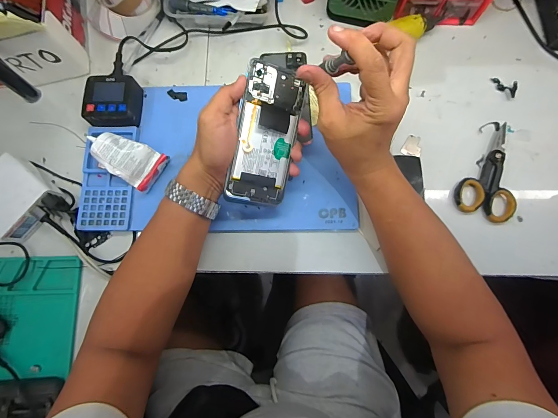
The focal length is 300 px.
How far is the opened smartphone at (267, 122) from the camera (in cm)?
35.6
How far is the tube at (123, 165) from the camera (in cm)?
41.3
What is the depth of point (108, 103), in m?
0.42
